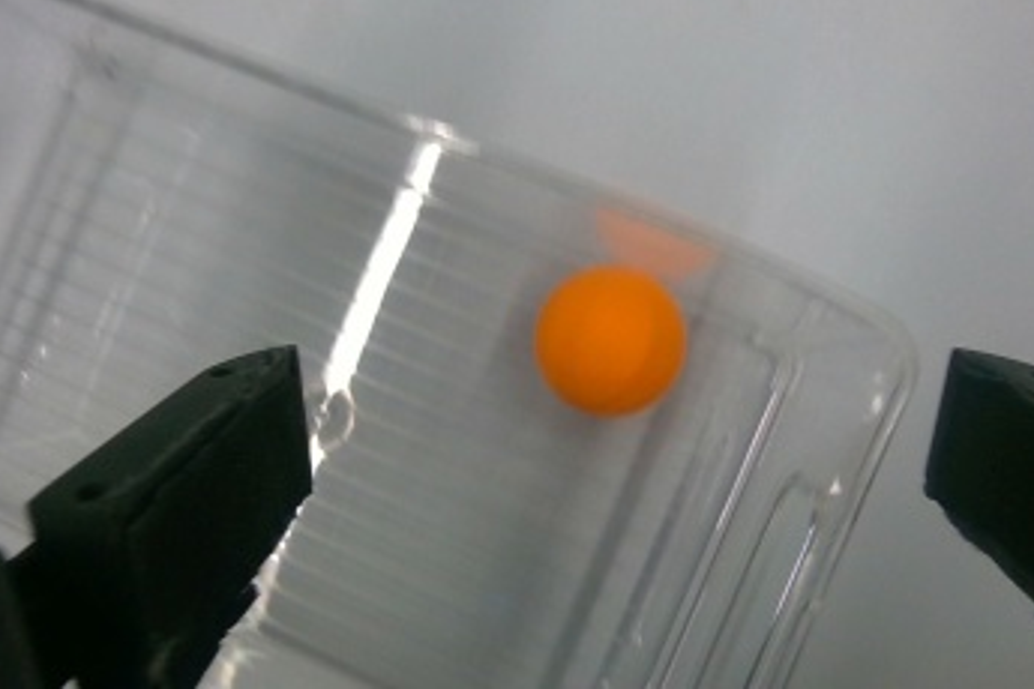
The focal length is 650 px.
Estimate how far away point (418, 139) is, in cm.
21.0
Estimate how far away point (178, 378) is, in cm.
21.4
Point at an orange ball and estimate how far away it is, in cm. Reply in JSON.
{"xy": [609, 337], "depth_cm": 16.0}
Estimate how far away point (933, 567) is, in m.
0.20
